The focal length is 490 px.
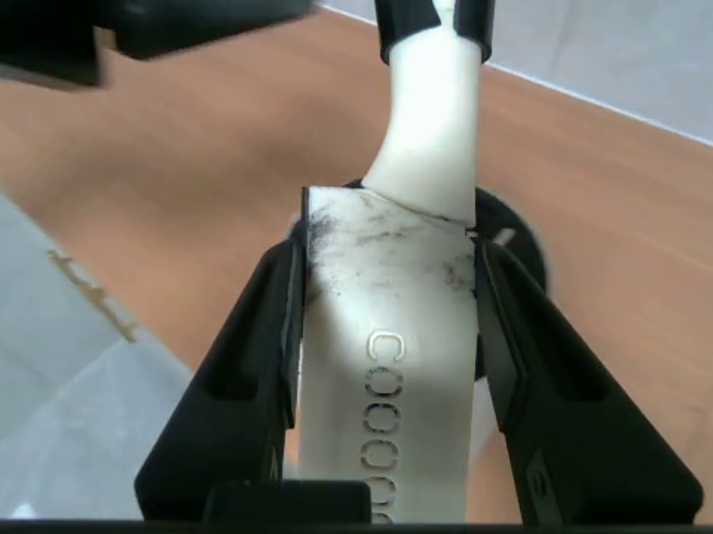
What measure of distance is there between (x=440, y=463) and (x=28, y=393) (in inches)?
54.45

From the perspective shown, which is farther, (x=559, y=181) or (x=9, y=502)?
(x=9, y=502)

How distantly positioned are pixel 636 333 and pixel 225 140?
22.81 inches

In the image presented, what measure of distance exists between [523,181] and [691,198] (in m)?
0.202

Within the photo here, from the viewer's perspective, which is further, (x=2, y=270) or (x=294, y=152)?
(x=2, y=270)

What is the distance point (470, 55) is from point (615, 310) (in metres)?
0.446

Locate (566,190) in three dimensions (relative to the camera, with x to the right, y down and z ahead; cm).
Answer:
(26.5, -9.7, 61.3)

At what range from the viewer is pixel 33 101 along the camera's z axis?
0.801 metres

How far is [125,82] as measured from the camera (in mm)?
825

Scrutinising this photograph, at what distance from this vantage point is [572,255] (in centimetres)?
54.6

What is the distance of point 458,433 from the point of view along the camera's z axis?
12.4 centimetres

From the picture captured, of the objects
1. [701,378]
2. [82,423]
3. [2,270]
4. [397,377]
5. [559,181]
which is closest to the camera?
[397,377]

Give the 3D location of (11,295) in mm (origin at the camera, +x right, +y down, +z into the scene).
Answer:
(-743, 62, 1026)

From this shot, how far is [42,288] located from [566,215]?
1082mm

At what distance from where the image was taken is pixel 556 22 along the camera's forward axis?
62.5 cm

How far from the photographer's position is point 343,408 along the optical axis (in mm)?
123

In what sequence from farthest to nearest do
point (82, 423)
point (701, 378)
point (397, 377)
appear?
point (82, 423), point (701, 378), point (397, 377)

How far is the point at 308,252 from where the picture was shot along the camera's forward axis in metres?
0.127

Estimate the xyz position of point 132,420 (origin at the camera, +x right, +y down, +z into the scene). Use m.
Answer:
(-0.607, 0.418, 1.303)

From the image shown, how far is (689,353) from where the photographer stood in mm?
468

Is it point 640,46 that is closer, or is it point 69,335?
point 640,46

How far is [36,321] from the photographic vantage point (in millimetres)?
1103

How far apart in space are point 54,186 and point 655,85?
2.615 ft
